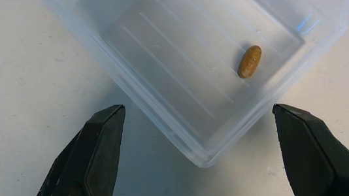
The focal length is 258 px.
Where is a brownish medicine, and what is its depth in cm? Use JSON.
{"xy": [249, 61], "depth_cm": 14.4}
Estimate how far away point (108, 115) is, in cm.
11.1
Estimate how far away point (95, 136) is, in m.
0.095
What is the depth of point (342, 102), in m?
0.139
